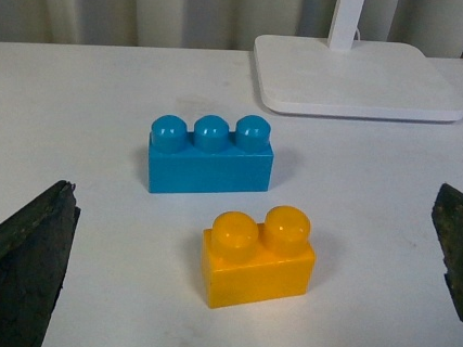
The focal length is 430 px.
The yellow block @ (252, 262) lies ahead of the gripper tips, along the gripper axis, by 9.4 centimeters.
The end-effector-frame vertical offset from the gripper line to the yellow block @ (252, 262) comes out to 12.9 centimeters down.
